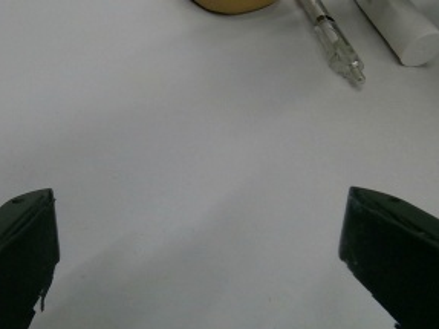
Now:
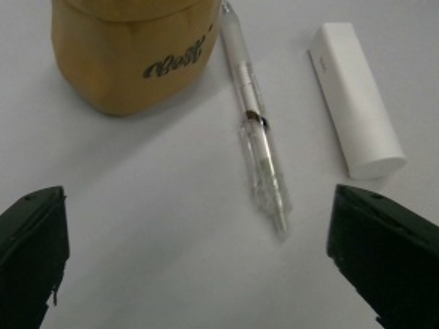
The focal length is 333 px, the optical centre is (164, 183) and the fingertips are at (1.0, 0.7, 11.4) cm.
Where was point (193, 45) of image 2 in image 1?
out of view
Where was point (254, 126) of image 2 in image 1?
[324, 22]
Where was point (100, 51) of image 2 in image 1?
out of view
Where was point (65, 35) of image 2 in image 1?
out of view
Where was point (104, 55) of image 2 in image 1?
out of view
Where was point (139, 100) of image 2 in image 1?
out of view
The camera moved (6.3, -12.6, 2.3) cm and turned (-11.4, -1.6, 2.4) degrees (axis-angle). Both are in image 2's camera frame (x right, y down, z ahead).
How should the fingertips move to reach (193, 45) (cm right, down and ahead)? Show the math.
In image 1: out of view, so can't triangulate
Estimated depth: about 15.0 cm
Right of the camera = (x - centre x) * depth / focal length = (193 - 164) * 15.0 / 333 = 1.3 cm
Down from the camera = (y - centre y) * depth / focal length = (45 - 183) * 15.0 / 333 = -6.2 cm
Offset = (right, down, depth) - fingertips = (1.3, -6.2, 15.0) - (1.0, 0.7, 11.4) = (0.3, -6.9, 3.6) cm
Would closing now pinch that exact spot? no
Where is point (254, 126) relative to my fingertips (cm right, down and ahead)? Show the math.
In image 1: (324, 22)
Lens distortion: small
With the camera's turn undone = (324, 22) rotated by (11.4, 1.6, -2.4) degrees = (349, -81)
Shift in y = -81 - 126 = -207 px
Pixels from centre = -81 - 183 = -264 px
Depth = (focal length * move down - pixels from centre * move ahead) / shift = (333 * (-12.6) - (-264) * 2.3) / (-207) = (-4195.8 - (-607.2)) / (-207) = -3588.6 / (-207) = 17.3 cm
Right of the camera = (x - centre x) * depth / focal length = (254 - 164) * 17.3 / 333 = 4.7 cm
Down from the camera = (y - centre y) * depth / focal length = (126 - 183) * 17.3 / 333 = -3.0 cm
Offset = (right, down, depth) - fingertips = (4.7, -3.0, 17.3) - (1.0, 0.7, 11.4) = (3.7, -3.7, 5.9) cm
Would closing now pinch that exact spot? no
